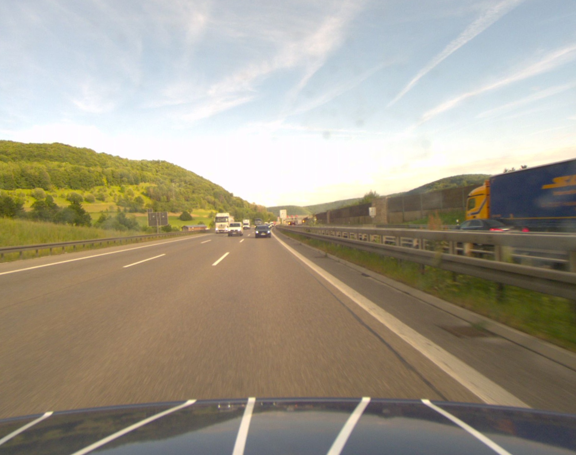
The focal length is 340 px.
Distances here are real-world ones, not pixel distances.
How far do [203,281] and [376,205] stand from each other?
213ft

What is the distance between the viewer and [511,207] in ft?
69.1

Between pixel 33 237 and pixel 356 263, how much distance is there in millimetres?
23757

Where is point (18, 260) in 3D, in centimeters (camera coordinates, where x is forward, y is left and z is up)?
(1696, 1479, -180)

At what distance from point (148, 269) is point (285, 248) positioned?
11.1m

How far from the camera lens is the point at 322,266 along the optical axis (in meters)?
13.0

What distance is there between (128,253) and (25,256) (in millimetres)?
5688

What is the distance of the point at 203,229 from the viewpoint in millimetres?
69590

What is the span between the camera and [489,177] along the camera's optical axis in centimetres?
5191

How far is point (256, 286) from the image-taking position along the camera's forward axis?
907cm

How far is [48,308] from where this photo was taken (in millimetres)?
6607

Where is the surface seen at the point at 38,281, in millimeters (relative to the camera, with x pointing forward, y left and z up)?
(9991, 8024, -1739)

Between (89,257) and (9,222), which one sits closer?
(89,257)

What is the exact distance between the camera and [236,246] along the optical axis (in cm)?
2479

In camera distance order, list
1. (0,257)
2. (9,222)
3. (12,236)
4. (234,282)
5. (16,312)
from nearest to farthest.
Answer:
(16,312)
(234,282)
(0,257)
(12,236)
(9,222)

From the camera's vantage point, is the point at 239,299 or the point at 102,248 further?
the point at 102,248

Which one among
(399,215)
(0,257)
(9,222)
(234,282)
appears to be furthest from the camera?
(399,215)

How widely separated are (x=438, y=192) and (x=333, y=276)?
1925 inches

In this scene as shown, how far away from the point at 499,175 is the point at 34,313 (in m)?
47.0

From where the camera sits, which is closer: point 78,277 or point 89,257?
point 78,277

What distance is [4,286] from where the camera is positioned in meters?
9.25

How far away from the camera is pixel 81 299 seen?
24.6ft

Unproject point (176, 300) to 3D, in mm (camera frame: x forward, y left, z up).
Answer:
(7309, 2527, -1635)
